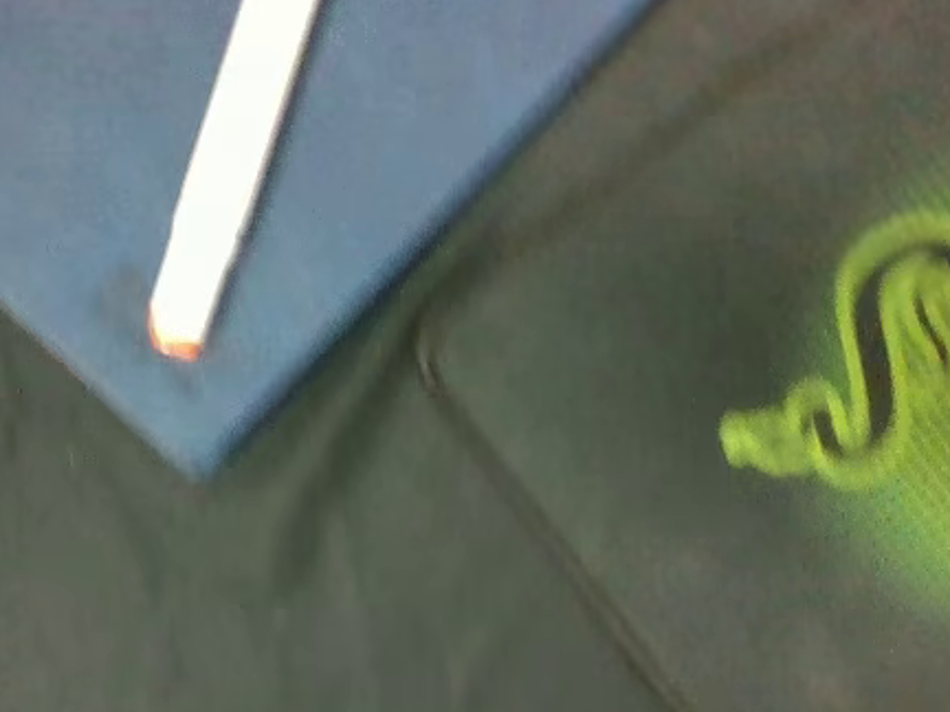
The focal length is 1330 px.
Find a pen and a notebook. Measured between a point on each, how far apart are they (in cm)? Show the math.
Pen: pixel (238, 161), depth ≈ 36.6 cm
Notebook: pixel (27, 130), depth ≈ 38.0 cm
Difference across the image ≈ 6.2 cm
Depth difference = 38.0 - 36.6 = 1.4 cm
Distance = √(difference across the image² + depth difference²) = √(6.2² + 1.4²) = 6.4 cm
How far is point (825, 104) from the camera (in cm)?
37.0
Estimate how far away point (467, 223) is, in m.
0.38
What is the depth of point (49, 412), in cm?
40.1
